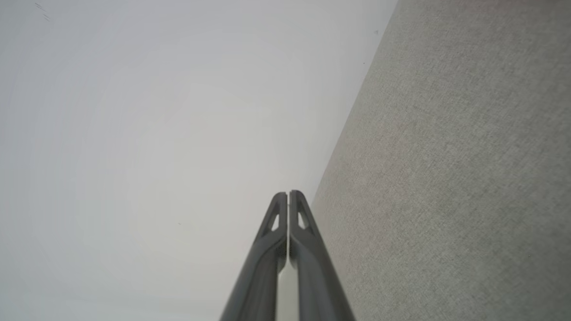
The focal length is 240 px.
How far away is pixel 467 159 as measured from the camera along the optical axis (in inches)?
6.50

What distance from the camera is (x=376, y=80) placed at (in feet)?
1.07

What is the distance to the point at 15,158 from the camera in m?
0.47

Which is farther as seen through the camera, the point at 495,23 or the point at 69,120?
the point at 69,120

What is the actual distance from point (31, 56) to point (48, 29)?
60 millimetres

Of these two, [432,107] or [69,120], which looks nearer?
[432,107]

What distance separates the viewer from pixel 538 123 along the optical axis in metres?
0.13

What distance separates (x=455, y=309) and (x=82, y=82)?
607mm

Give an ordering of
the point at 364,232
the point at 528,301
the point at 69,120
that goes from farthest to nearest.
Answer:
the point at 69,120 > the point at 364,232 > the point at 528,301

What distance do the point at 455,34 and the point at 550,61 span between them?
0.09m

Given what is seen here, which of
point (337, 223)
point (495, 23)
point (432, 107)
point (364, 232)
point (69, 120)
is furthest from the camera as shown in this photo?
point (69, 120)

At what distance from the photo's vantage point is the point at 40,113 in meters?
0.44

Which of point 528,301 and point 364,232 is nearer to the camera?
point 528,301

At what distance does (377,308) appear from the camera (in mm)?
220

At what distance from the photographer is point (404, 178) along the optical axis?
0.725ft

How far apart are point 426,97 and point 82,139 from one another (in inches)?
23.68

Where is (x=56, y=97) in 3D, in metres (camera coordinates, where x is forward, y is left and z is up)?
(0.428, 0.430, 0.119)

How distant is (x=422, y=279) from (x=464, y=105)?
0.14 meters

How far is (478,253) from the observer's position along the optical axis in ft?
0.48

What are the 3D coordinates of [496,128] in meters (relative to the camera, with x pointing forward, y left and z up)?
(0.149, -0.134, 0.020)

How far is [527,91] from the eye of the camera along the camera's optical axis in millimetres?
135

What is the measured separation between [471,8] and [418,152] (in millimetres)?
125

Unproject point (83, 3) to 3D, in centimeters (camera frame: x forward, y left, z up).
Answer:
(37.5, 33.8, 26.4)
